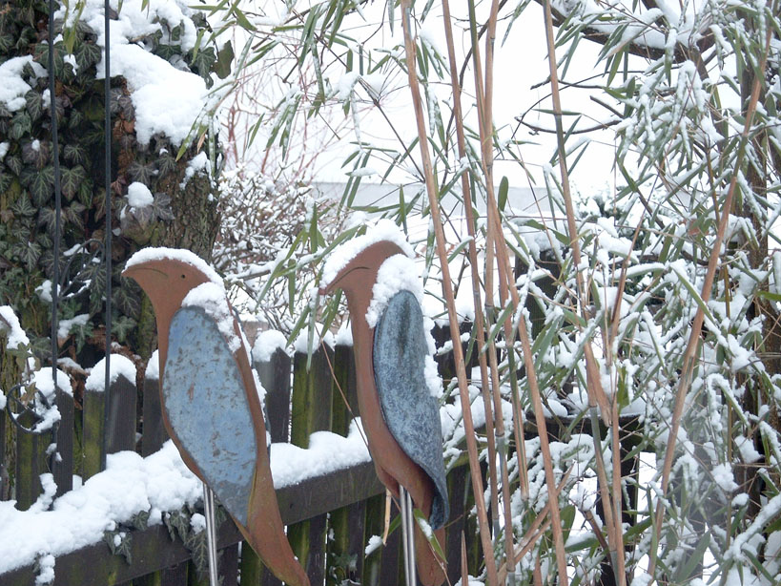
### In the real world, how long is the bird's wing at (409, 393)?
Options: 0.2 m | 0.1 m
0.2 m

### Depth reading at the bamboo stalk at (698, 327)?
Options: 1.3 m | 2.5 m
1.3 m

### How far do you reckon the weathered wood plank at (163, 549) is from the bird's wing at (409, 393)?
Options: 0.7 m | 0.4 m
0.4 m

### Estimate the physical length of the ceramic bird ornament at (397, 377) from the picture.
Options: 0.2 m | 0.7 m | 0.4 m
0.4 m

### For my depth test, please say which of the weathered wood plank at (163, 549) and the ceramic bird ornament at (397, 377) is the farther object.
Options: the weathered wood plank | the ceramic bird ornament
the weathered wood plank

